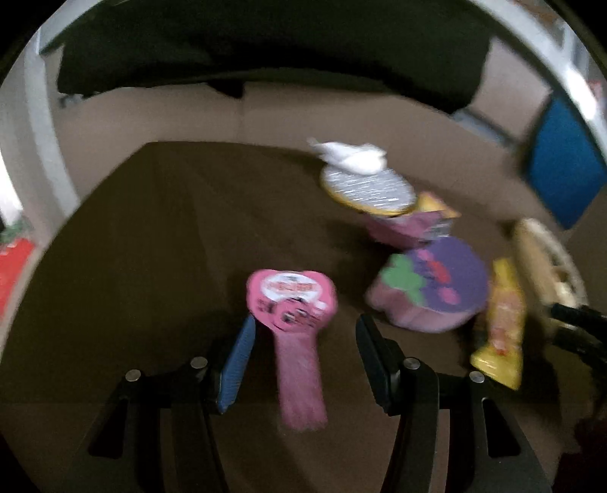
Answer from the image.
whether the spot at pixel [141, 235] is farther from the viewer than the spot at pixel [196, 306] yes
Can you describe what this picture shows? A gripper with two dark fingers reaches over a dark brown table holding a pink paddle-shaped item, a purple rounded object, a yellow packet and a few other small things.
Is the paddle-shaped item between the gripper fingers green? No, the paddle-shaped item between the gripper fingers is pink.
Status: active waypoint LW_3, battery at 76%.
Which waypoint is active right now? The active waypoint is LW_3.
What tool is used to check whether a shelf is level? A spirit level.
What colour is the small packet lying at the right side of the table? The small packet on the right is yellow.
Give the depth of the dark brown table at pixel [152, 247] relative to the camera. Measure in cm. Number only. 15.6
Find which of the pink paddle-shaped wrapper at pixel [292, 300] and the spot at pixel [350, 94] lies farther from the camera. spot at pixel [350, 94]
